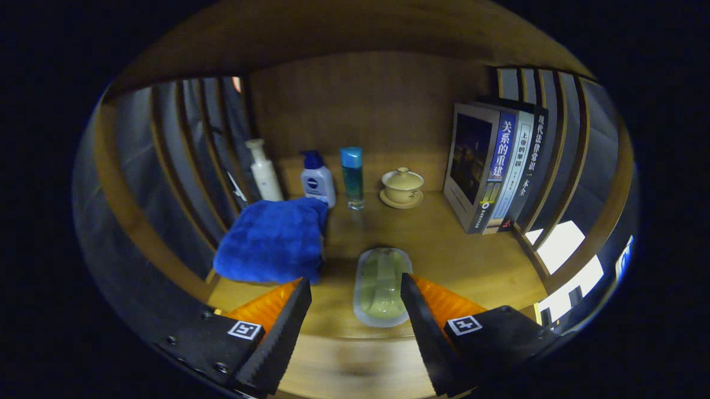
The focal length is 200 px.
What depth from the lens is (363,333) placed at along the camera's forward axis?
0.629 ft

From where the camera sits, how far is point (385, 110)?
0.375 metres

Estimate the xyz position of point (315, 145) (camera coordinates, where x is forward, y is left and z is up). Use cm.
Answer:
(43.4, 9.1, 14.4)

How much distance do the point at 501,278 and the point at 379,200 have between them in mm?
335

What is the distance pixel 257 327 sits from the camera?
0.065 meters

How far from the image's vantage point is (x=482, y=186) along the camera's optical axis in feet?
0.921

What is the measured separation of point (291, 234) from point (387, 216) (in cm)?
21.1

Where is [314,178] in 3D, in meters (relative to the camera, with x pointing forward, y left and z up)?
(0.391, 0.081, 0.050)

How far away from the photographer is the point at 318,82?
339 mm

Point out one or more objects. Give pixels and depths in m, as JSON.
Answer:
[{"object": "wooden countertop", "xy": [445, 249], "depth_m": 0.310}, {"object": "teal bottle", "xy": [353, 177], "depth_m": 0.387}, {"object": "blue cap", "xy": [312, 161], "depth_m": 0.375}, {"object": "white pump bottle", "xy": [264, 171], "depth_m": 0.379}, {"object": "saucer", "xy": [402, 204], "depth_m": 0.416}, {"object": "pale green oblong soap case", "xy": [381, 285], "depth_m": 0.212}]

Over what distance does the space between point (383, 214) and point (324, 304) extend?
247 mm

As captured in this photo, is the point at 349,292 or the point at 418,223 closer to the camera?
the point at 349,292

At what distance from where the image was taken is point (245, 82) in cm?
31.1

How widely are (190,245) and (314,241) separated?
8.73 inches

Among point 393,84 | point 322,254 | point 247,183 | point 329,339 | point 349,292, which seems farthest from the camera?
point 247,183

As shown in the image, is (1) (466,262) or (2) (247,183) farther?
(2) (247,183)

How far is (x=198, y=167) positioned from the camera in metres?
0.236

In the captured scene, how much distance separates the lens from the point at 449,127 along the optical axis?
1.253 feet
